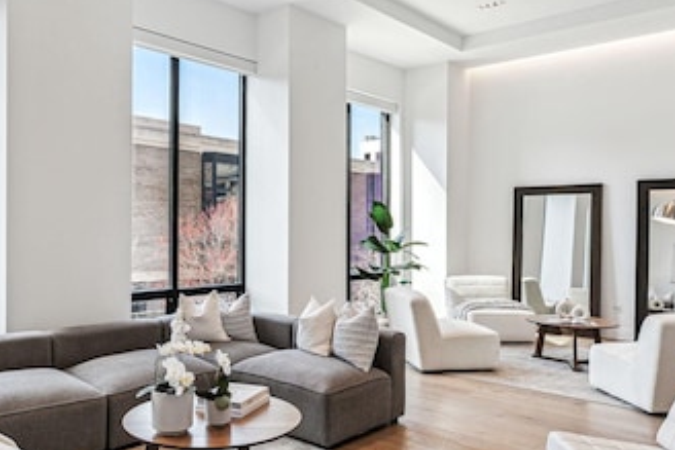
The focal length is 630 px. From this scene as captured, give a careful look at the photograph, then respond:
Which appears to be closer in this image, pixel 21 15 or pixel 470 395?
pixel 21 15

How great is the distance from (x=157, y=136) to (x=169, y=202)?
24.4 inches

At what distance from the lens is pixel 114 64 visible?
15.1ft

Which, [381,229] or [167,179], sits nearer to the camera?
[167,179]

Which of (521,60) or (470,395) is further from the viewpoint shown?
(521,60)

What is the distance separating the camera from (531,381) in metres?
5.72

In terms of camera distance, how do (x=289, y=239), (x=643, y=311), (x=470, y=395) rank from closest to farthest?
(x=470, y=395) < (x=289, y=239) < (x=643, y=311)

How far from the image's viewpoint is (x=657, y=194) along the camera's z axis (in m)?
7.32

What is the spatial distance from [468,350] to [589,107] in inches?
143

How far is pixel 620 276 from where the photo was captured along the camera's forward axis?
7.54 meters

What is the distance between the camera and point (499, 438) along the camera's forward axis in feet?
13.6

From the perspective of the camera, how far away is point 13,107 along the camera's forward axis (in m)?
4.01

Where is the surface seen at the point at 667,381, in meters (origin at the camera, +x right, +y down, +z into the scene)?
(2.34, 1.12, 4.72)

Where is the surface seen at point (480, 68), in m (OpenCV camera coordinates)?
(1.89, -2.11, 8.66)

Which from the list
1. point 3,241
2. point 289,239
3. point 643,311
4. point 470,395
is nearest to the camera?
point 3,241

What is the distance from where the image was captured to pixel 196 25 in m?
5.81

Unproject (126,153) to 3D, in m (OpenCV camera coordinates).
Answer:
(-1.64, -0.56, 4.69)

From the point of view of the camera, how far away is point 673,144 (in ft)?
23.9

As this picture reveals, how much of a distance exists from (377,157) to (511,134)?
1739mm

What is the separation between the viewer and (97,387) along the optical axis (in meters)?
3.60

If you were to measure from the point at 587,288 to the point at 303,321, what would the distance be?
4.41m

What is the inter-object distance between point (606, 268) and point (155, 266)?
17.1 feet

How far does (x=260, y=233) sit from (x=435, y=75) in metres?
3.64
